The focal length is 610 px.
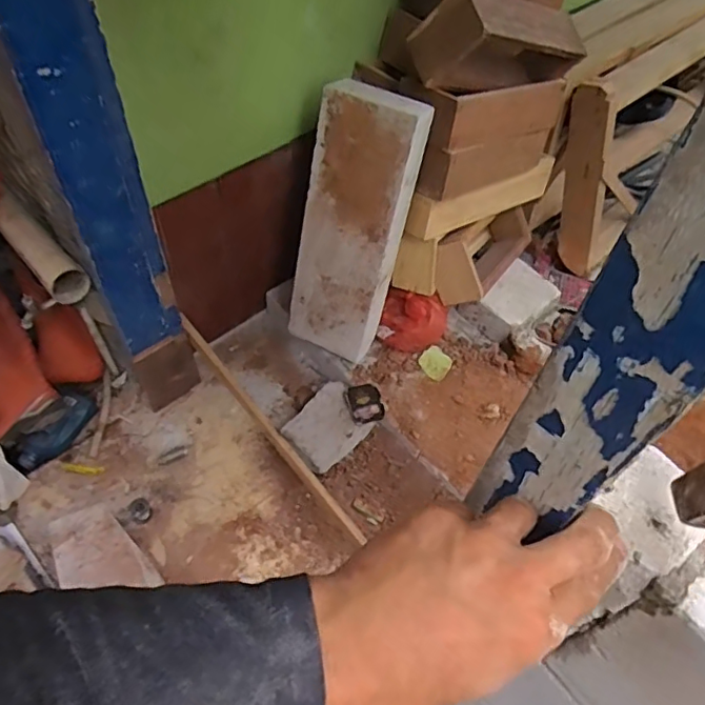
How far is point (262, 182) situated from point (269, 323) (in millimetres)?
454

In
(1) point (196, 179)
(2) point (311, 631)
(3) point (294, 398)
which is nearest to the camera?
(2) point (311, 631)

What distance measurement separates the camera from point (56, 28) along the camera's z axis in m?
0.882

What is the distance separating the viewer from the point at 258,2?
3.617 feet

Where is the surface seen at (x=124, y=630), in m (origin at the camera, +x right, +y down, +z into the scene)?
(-0.096, 0.117, 0.256)

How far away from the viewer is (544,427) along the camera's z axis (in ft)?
0.914

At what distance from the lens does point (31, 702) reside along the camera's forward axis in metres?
0.238

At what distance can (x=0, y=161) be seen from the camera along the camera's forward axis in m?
1.291

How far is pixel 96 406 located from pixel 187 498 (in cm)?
32.8

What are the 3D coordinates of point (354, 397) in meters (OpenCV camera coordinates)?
(0.004, 0.107, 1.453)

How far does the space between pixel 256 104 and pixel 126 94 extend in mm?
324

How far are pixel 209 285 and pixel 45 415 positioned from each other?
47.2cm

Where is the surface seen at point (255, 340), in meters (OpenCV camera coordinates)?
(-0.277, -0.034, 1.727)

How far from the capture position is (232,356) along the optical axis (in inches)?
65.46

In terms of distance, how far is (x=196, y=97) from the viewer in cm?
110.8

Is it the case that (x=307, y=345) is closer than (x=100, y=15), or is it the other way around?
(x=100, y=15)

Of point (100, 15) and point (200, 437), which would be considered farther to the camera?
point (200, 437)

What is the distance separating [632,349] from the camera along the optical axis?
216mm

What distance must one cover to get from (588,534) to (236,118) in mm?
1134

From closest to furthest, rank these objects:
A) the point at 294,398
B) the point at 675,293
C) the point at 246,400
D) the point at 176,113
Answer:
the point at 675,293 → the point at 176,113 → the point at 246,400 → the point at 294,398

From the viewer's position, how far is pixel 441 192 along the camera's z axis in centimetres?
128.5

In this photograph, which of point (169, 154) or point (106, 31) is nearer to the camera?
point (106, 31)

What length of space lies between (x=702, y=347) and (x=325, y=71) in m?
1.290
